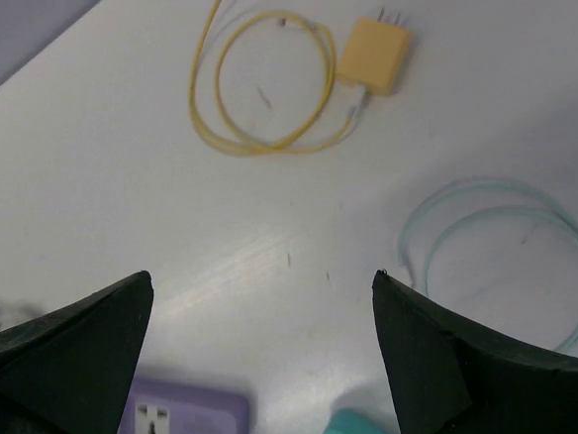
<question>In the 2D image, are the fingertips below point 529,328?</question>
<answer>no</answer>
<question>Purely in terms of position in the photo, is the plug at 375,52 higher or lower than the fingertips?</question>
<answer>higher</answer>
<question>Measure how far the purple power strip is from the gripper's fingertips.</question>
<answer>23.3 centimetres</answer>
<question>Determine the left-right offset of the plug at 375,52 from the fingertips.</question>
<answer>7.6 centimetres to the right</answer>
